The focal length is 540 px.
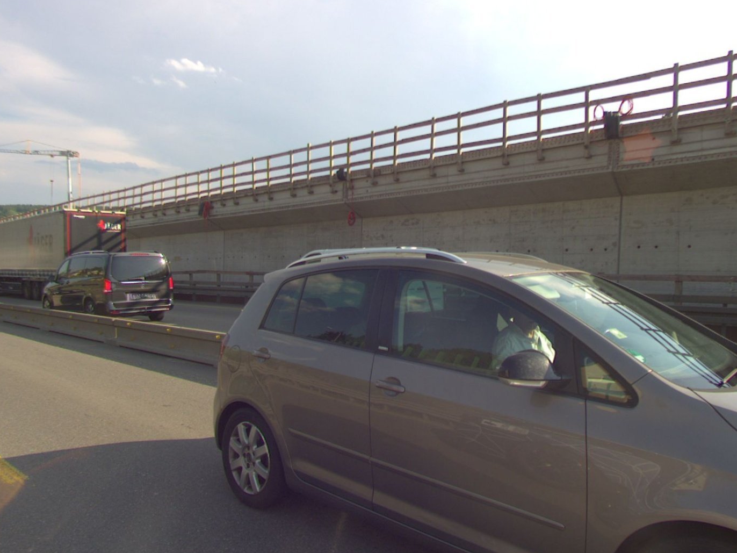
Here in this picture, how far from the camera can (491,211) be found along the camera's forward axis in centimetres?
1748

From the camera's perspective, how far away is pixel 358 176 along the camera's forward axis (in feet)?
66.1

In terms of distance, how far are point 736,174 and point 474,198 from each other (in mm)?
7127

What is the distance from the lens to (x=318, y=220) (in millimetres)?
22905

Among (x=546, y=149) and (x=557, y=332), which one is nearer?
(x=557, y=332)

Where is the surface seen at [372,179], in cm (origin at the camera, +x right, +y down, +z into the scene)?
(16, -348, 1964)

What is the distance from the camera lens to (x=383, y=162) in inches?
753

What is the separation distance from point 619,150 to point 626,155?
24 centimetres

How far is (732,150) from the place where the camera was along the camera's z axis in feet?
39.7

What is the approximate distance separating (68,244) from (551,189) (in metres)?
19.2

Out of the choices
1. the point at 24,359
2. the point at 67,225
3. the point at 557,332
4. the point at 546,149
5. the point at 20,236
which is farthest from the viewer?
the point at 20,236

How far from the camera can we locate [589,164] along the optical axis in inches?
563

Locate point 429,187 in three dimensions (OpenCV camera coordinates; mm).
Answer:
(2064, -2917, 17930)

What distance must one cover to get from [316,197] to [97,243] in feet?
33.2

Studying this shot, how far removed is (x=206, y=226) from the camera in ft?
92.5

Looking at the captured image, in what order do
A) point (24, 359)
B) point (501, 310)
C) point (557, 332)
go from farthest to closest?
point (24, 359) → point (501, 310) → point (557, 332)

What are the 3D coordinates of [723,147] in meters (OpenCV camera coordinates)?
(8.25, -2.91, 12.18)

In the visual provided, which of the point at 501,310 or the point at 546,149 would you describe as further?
the point at 546,149

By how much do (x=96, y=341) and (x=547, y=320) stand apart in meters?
10.2

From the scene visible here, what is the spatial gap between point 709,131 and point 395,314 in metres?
12.1

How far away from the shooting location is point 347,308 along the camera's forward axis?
4057mm

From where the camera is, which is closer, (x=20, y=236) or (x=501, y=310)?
(x=501, y=310)

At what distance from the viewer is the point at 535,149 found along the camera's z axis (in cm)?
1516
